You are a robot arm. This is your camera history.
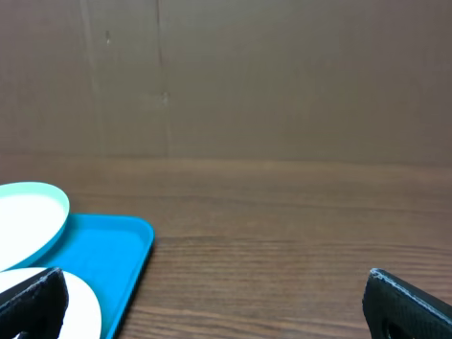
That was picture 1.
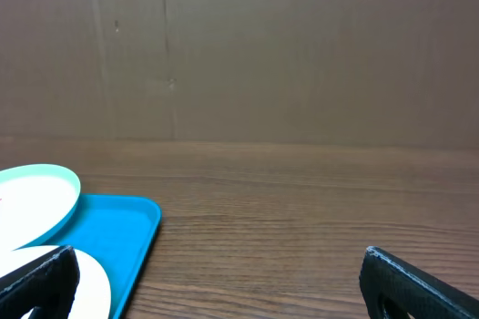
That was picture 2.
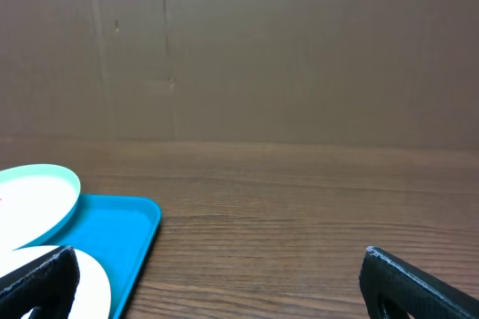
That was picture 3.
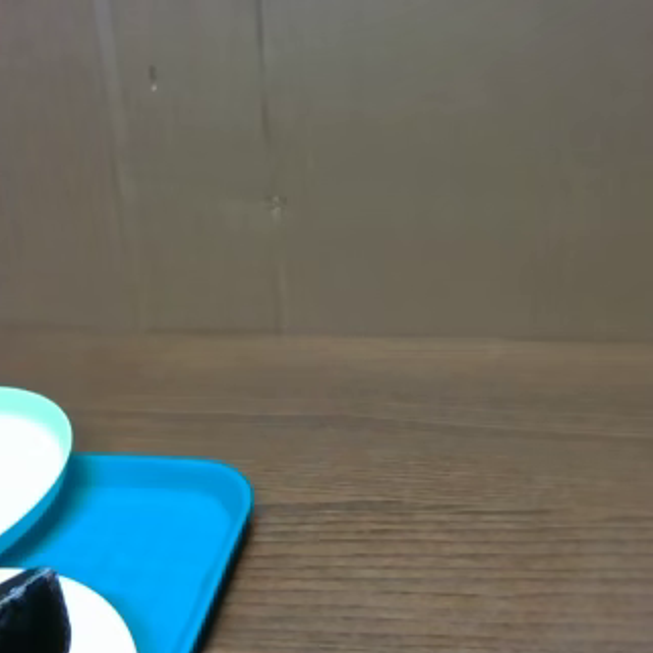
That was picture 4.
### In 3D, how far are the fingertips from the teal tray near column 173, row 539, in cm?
approx 31cm

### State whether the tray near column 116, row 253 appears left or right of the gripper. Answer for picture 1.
Looks like left.

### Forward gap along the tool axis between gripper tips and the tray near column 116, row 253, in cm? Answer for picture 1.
23cm along the approach axis.

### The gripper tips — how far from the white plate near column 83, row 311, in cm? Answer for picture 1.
24cm in a straight line.

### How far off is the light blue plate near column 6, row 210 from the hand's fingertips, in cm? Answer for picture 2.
Around 42cm to the light blue plate near column 6, row 210.

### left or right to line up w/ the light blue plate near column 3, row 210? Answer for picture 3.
Left, I think.

